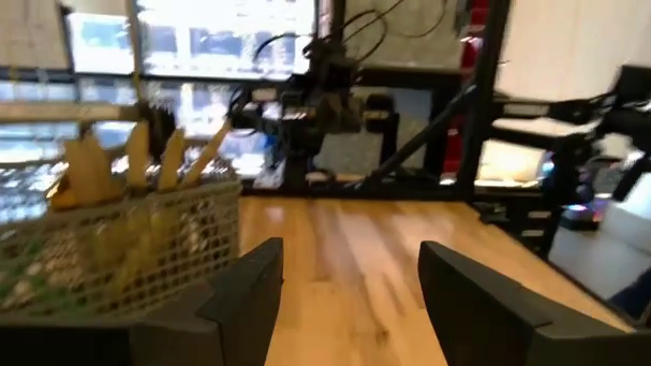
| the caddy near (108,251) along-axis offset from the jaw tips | 16.4 cm |
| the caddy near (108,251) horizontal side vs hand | Left |
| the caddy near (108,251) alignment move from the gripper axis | Left: 19.2 cm, down: 9.0 cm |
